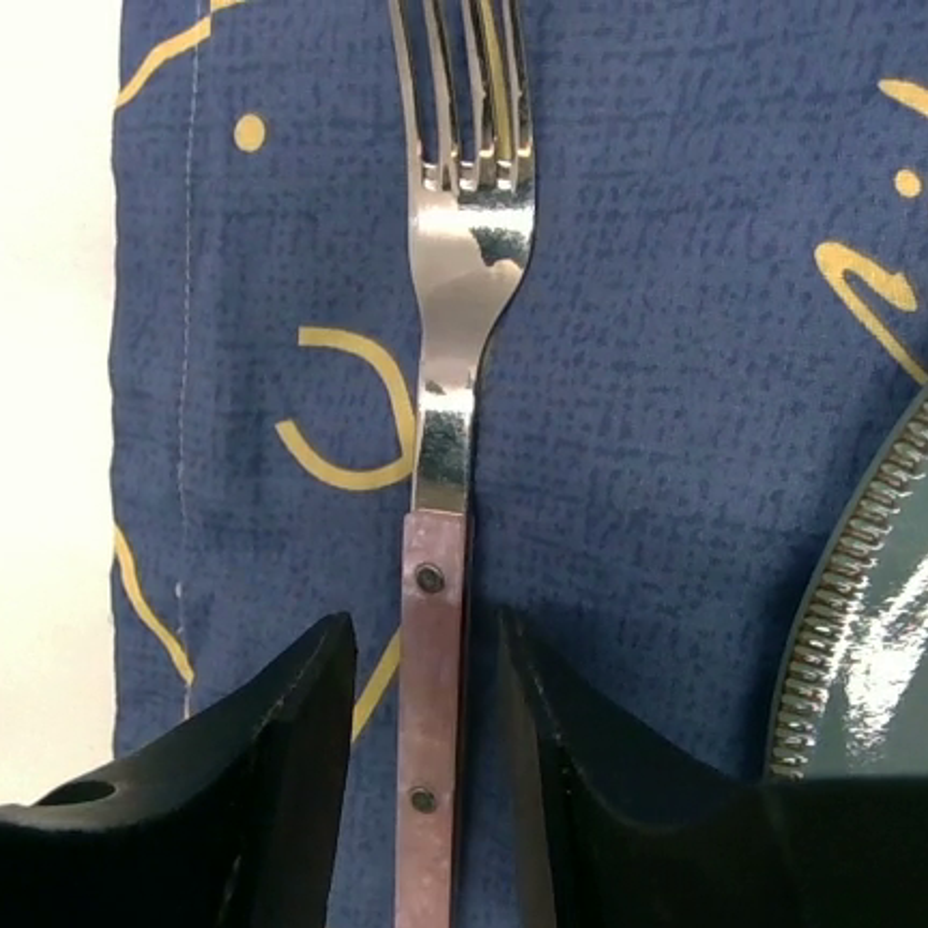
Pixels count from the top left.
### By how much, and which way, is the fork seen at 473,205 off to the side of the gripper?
right: 0.9 centimetres

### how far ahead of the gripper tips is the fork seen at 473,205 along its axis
approximately 5.1 centimetres

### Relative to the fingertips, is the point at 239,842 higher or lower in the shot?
lower

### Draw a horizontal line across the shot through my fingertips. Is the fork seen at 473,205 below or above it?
above

